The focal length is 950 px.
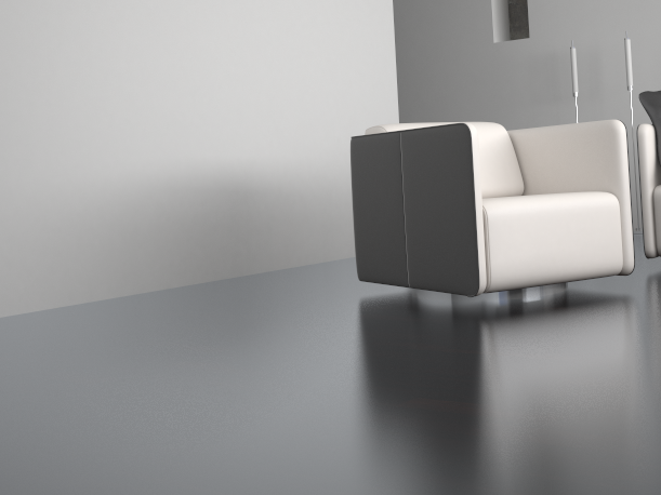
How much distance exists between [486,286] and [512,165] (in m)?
0.91

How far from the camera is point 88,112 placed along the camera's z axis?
4291 millimetres

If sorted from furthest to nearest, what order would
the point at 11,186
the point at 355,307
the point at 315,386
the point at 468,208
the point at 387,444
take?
the point at 11,186 > the point at 355,307 > the point at 468,208 > the point at 315,386 > the point at 387,444

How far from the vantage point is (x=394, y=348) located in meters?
2.73

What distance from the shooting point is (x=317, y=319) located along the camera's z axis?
3.38m

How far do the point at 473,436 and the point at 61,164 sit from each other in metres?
2.87

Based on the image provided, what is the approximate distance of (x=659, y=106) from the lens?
4.25 metres

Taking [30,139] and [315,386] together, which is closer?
[315,386]

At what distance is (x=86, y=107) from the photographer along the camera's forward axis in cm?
428

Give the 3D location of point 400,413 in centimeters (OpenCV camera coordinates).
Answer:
(15, 34, 200)

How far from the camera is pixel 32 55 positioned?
4.06 m

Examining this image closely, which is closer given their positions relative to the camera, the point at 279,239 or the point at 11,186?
the point at 11,186

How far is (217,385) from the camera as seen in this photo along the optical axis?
240 cm

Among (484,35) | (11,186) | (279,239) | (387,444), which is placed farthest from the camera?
(484,35)

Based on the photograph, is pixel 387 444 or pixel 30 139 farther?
pixel 30 139

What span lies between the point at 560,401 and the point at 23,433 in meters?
1.11

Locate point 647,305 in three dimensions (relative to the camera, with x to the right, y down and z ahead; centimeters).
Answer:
(108, 20, 321)

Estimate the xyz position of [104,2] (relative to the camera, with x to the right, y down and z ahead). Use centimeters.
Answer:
(-103, -112, 434)

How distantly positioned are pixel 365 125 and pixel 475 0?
207 centimetres

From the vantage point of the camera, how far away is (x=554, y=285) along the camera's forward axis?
3.64 meters

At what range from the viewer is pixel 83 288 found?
4.30 metres

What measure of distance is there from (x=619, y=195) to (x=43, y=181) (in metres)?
2.38

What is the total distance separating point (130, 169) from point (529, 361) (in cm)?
259
